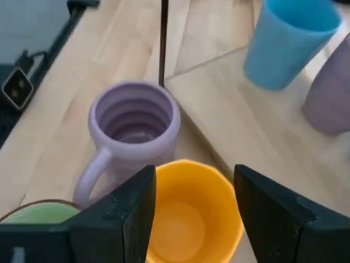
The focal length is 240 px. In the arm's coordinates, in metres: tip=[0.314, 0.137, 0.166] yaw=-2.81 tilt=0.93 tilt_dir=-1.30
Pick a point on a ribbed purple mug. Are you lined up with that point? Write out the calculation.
Ribbed purple mug: pixel (135, 120)
Going straight down, the gripper lands at: (173, 236)
Offset right in the picture ~ -0.047 m
Offset up in the picture ~ 0.111 m
Picture right, in the arm's axes = (cos(yaw), sin(yaw)) = (cos(-2.81), sin(-2.81)) = (-0.946, -0.326)
Picture up, in the arm's axes = (-sin(yaw), cos(yaw)) = (0.326, -0.946)
Move = offset right * picture right + offset up * picture up = -0.047 * (-0.946, -0.326) + 0.111 * (0.326, -0.946) = (0.081, -0.090) m
Target = tip + move = (0.314, 0.137) + (0.081, -0.090) = (0.395, 0.047) m
Distance to move = sqrt(0.081**2 + (-0.090)**2) = 0.121 m
Lined up (within 0.02 m)? 0.121 >= 0.02, so no
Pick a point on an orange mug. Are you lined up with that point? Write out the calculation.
Orange mug: pixel (188, 212)
Going straight down, the gripper lands at: (173, 236)
Offset right in the picture ~ 0.016 m
Offset up in the picture ~ 0.026 m
Picture right, in the arm's axes = (cos(yaw), sin(yaw)) = (cos(-2.81), sin(-2.81)) = (-0.946, -0.326)
Picture up, in the arm's axes = (-sin(yaw), cos(yaw)) = (0.326, -0.946)
Move = offset right * picture right + offset up * picture up = 0.016 * (-0.946, -0.326) + 0.026 * (0.326, -0.946) = (-0.007, -0.030) m
Target = tip + move = (0.314, 0.137) + (-0.007, -0.030) = (0.307, 0.107) m
Distance to move = sqrt((-0.007)**2 + (-0.030)**2) = 0.031 m
Lined up (within 0.02 m)? 0.031 >= 0.02, so no
